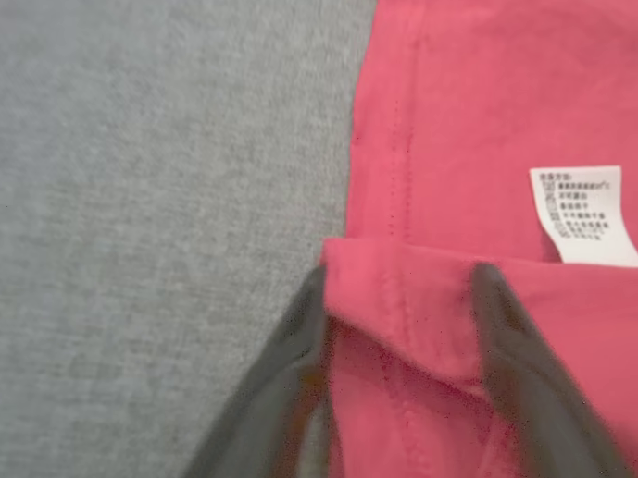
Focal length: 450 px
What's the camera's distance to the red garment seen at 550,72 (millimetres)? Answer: 136 mm.
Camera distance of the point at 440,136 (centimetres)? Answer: Around 12.2 cm.
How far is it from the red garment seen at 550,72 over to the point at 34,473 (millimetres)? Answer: Roughly 165 mm.
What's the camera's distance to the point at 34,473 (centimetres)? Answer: Somewhere near 9.0 cm.
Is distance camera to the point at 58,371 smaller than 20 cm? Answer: Yes.
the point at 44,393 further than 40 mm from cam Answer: Yes.
